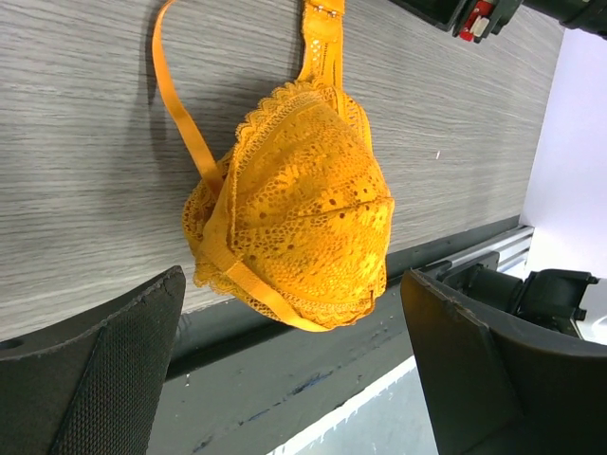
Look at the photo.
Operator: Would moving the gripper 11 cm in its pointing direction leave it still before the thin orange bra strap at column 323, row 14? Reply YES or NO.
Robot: YES
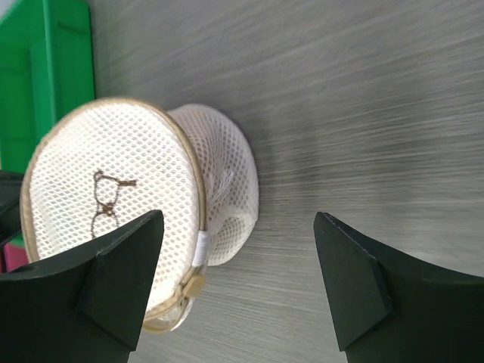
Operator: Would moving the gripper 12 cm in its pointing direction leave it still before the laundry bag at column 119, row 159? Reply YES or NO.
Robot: NO
